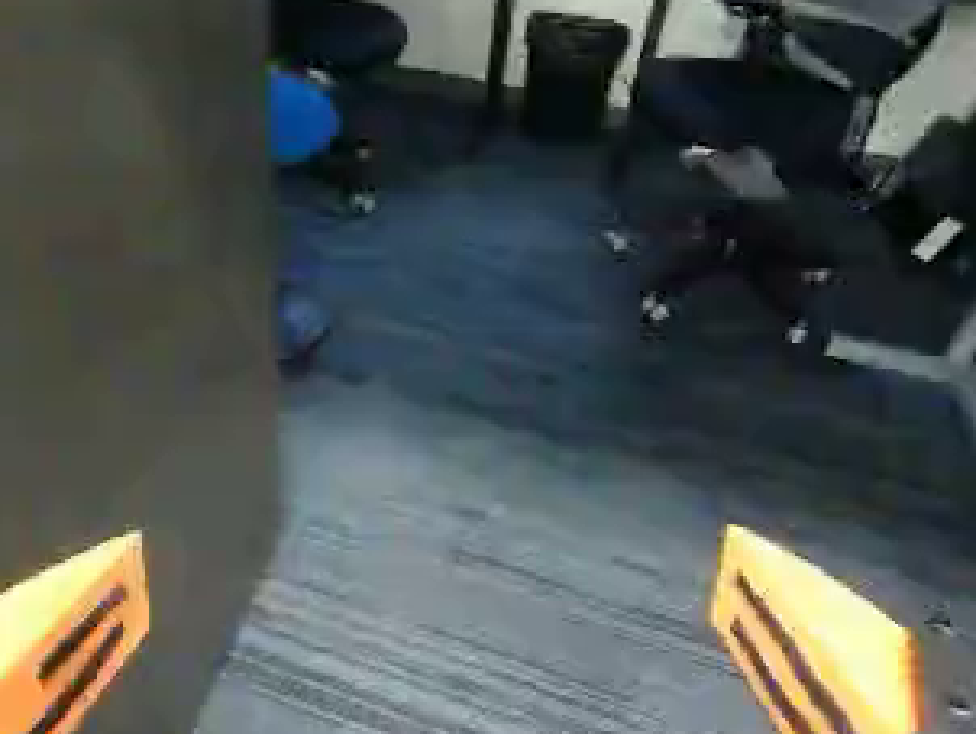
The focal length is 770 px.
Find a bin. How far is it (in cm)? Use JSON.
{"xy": [570, 50], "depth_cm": 277.7}
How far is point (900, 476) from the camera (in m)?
1.615
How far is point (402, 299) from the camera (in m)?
2.019
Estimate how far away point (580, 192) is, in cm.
260.9
